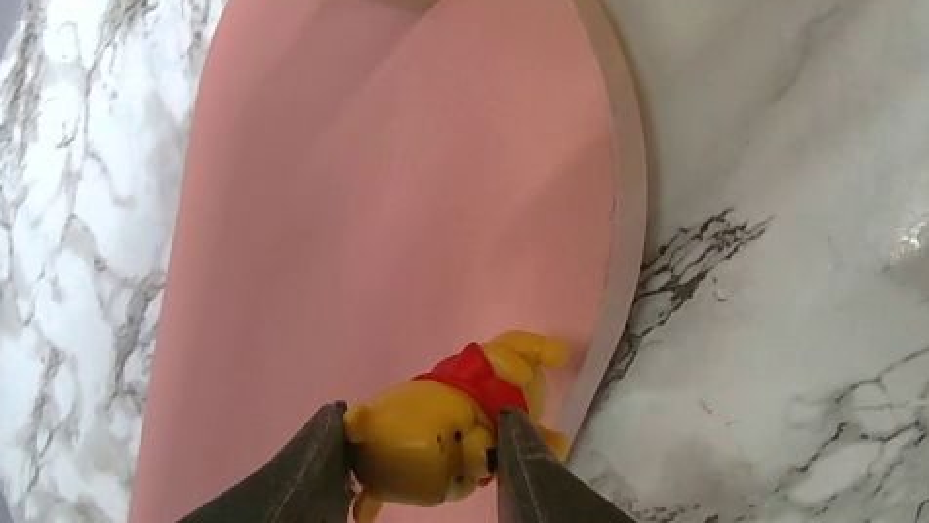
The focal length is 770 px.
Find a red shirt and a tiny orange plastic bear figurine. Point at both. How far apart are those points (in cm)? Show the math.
Red shirt: pixel (467, 369), depth ≈ 15.3 cm
Tiny orange plastic bear figurine: pixel (424, 436), depth ≈ 13.7 cm
Gap across the image ≈ 1.4 cm
Depth gap = 15.3 - 13.7 = 1.6 cm
Distance = √(gap across the image² + depth gap²) = √(1.4² + 1.6²) = 2.1 cm
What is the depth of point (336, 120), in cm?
23.1
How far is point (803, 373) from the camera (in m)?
0.182
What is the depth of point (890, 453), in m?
0.171
